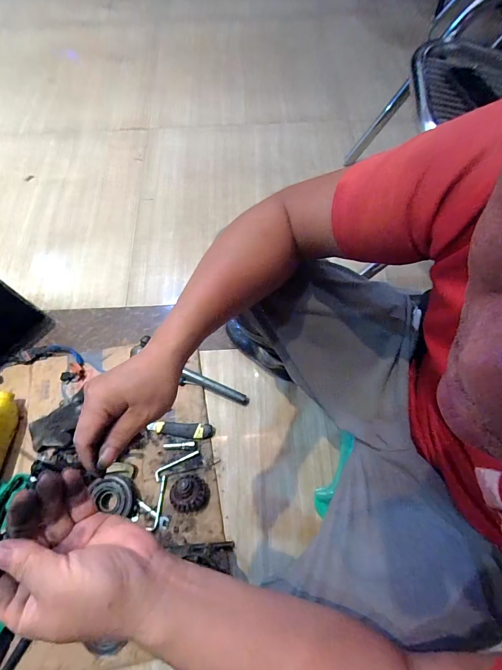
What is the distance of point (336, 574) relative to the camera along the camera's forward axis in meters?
0.36

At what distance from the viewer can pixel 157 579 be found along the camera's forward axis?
0.24 m

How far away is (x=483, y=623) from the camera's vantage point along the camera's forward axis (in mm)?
338

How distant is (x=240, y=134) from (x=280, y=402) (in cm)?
116.2

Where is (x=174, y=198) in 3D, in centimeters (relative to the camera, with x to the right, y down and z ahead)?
(-27.1, -48.3, 115.8)

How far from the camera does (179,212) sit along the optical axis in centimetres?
113.9

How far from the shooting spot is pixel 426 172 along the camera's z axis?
25.7 cm

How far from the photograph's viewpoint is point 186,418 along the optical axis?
2.823 ft

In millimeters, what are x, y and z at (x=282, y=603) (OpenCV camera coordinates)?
(26, 221, 270)

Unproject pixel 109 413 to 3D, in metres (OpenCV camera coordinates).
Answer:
(-0.127, 0.071, 0.295)

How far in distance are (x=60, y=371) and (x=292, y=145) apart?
122.8 centimetres

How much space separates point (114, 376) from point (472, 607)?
43.7cm

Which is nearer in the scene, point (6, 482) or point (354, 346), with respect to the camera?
point (354, 346)

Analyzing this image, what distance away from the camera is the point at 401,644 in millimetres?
308

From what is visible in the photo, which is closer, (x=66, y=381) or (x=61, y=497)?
(x=61, y=497)

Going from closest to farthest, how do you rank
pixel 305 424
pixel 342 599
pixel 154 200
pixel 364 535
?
1. pixel 342 599
2. pixel 364 535
3. pixel 305 424
4. pixel 154 200

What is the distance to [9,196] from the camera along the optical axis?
4.041ft

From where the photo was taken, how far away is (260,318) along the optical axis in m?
0.48

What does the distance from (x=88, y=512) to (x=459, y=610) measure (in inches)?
15.04

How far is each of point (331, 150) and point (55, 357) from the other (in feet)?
4.34

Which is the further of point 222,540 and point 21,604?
point 222,540

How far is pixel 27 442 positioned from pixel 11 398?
11.8cm

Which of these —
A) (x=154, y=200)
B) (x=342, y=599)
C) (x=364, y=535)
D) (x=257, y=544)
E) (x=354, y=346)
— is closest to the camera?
(x=342, y=599)
